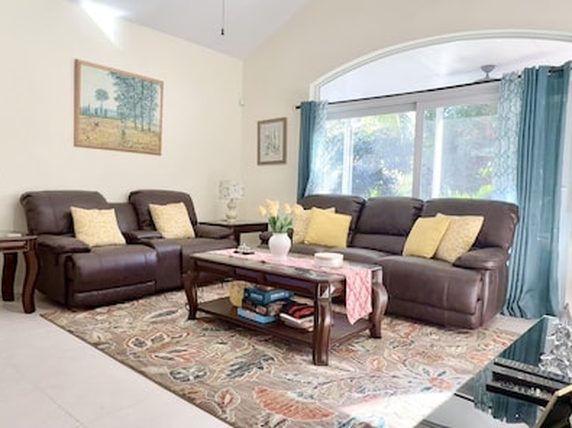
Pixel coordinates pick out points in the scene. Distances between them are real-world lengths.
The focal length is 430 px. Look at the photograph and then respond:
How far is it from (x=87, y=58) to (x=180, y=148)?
1.45m

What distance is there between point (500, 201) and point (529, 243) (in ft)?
1.41

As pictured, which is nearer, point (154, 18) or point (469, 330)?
point (469, 330)

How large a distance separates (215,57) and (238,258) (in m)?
3.50

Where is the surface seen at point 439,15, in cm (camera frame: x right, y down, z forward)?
(148, -194, 439)

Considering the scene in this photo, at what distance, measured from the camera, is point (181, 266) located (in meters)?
4.12

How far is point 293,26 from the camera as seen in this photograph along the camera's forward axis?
17.8 ft

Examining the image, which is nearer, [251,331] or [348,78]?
[251,331]

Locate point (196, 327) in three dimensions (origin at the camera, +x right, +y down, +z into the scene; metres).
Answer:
(-0.66, 0.83, 3.12)

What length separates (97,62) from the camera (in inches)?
171

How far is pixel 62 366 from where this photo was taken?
237cm

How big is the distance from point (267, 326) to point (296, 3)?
411 cm

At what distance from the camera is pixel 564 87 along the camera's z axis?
375 centimetres

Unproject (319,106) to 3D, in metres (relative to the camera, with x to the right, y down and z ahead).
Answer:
(0.37, -1.26, 5.12)

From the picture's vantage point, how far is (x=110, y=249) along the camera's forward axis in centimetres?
361

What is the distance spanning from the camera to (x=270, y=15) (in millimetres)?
5300

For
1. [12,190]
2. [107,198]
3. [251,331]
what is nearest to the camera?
[251,331]

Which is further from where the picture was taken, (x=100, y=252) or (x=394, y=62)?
(x=394, y=62)

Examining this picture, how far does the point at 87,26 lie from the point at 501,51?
162 inches

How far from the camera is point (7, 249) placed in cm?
313

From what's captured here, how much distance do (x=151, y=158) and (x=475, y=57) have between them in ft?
11.9

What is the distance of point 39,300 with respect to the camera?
3.70 m

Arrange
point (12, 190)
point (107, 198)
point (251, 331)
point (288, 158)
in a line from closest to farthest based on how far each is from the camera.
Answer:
point (251, 331)
point (12, 190)
point (107, 198)
point (288, 158)
